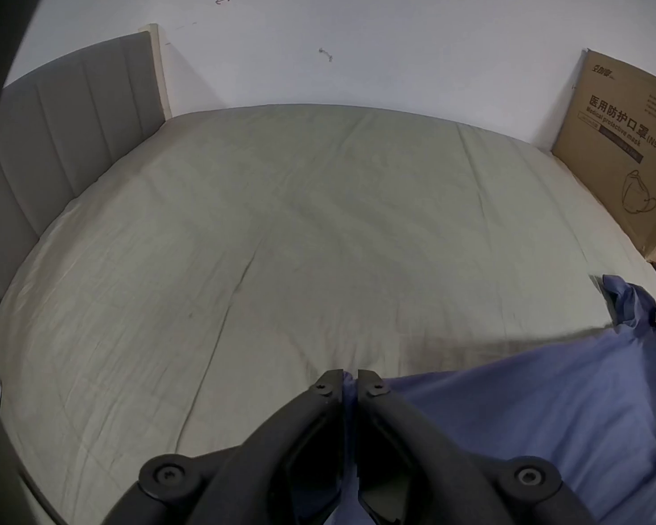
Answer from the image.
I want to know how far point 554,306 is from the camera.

Roughly 22.4 centimetres

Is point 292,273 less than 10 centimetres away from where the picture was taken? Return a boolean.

False

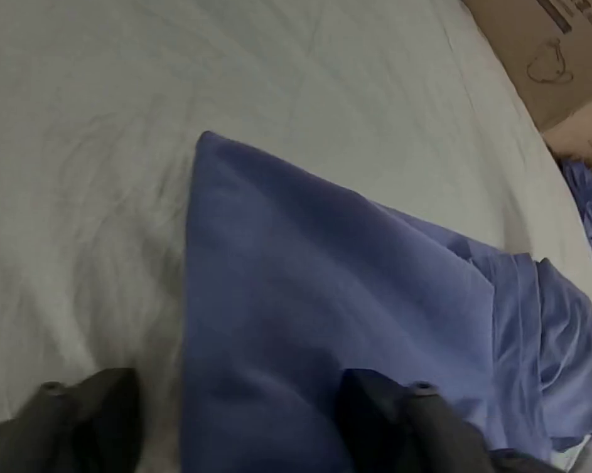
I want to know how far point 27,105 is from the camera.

Roughly 9.9 centimetres

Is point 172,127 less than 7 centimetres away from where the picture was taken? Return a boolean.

False

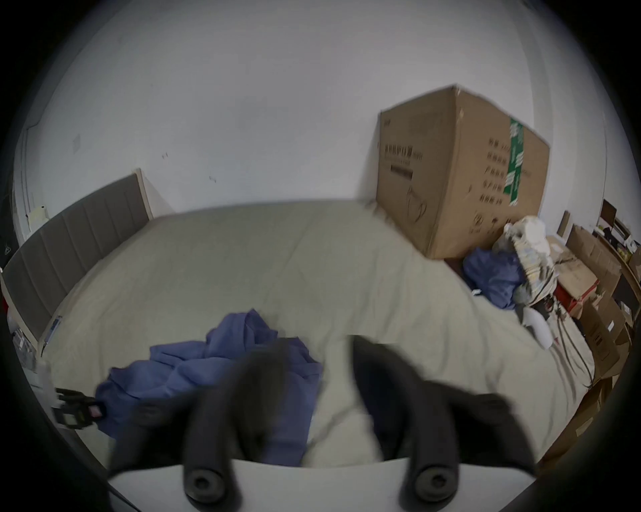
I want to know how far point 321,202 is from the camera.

Roughly 93.5 centimetres

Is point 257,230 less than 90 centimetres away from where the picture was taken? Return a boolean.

True

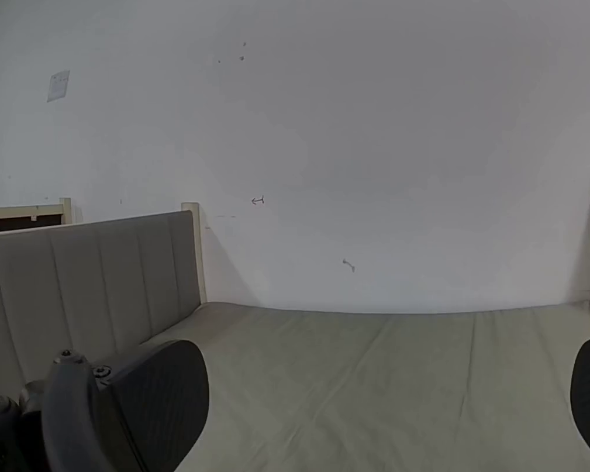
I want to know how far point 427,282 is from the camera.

Roughly 107.7 centimetres

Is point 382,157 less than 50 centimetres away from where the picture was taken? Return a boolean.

False

